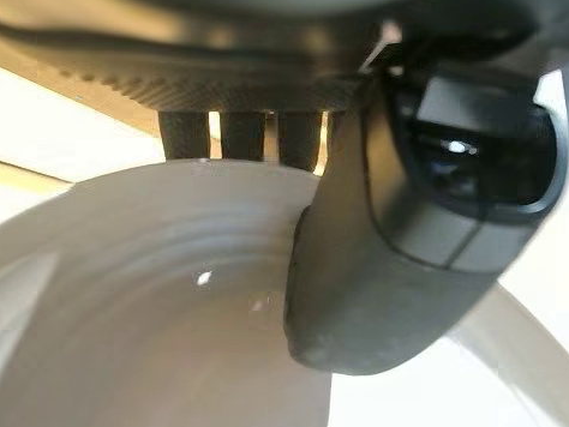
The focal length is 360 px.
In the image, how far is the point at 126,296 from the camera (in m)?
0.104

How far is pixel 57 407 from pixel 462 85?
12.1cm

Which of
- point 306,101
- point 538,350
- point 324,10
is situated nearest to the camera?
point 324,10

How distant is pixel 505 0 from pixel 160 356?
11.9cm

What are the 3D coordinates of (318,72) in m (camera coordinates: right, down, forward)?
(0.006, -0.024, 0.061)

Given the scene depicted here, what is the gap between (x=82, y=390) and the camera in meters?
0.103

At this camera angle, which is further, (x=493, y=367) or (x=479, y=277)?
(x=493, y=367)

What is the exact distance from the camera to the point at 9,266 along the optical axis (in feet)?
0.275

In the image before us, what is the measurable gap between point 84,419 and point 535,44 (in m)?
0.134

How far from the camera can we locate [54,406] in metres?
0.098

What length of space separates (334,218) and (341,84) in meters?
0.024

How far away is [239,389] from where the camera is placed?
0.115 meters

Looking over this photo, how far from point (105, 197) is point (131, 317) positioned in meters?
0.037

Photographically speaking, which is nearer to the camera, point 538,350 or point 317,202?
point 317,202

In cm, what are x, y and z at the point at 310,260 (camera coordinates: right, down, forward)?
(0.5, 1.0, 7.8)

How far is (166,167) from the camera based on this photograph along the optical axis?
9.3 centimetres

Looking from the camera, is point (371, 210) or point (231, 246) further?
point (231, 246)

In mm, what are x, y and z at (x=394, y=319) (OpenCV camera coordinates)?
(21, 20, 69)

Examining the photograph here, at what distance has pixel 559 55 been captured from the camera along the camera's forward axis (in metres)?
0.055

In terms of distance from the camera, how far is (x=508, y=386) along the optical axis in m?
0.105

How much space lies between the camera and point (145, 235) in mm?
99

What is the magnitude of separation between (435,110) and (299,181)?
0.048 m

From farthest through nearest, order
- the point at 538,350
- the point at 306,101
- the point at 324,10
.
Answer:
1. the point at 538,350
2. the point at 306,101
3. the point at 324,10
